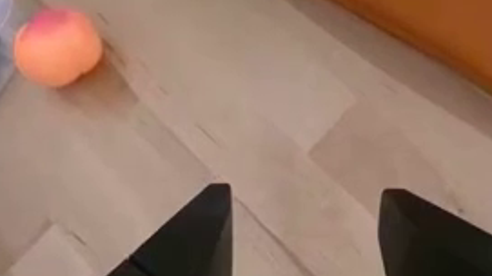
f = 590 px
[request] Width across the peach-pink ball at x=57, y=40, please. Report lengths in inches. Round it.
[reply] My estimate is 2 inches.
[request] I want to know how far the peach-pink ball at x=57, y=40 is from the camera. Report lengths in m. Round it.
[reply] Somewhere near 0.36 meters.
